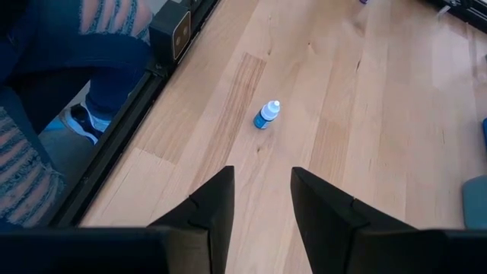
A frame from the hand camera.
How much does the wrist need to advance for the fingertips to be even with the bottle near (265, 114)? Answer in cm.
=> 16.5
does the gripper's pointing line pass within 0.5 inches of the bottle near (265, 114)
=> no
